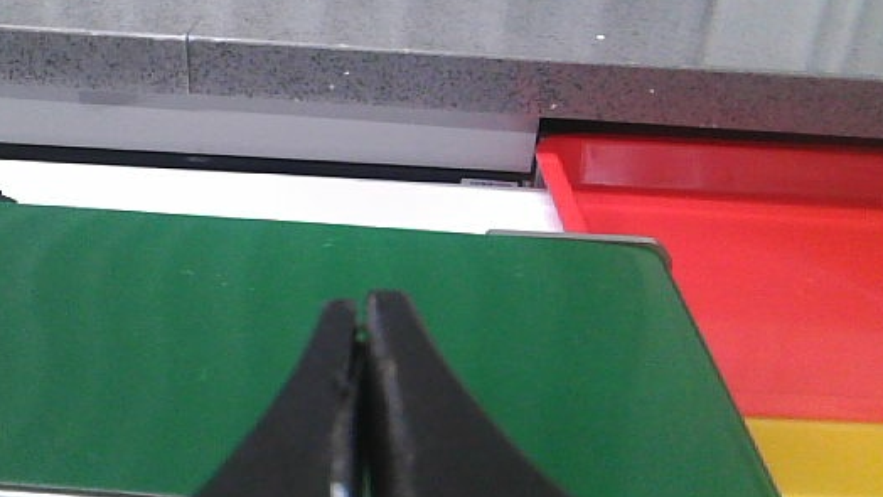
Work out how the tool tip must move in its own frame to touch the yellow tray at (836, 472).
right 182 millimeters / down 167 millimeters / forward 162 millimeters
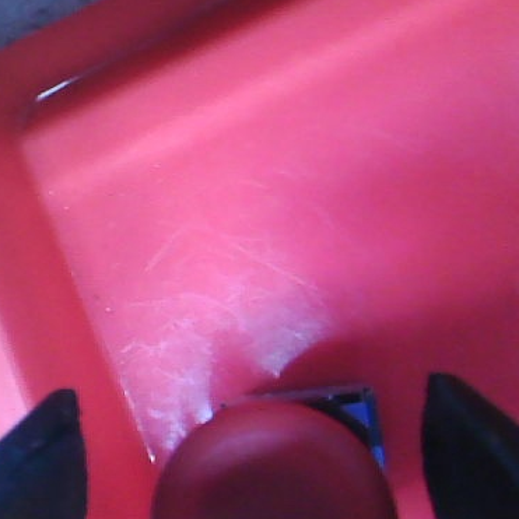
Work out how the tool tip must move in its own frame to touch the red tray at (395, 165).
right 36 millimeters / up 26 millimeters / forward 83 millimeters
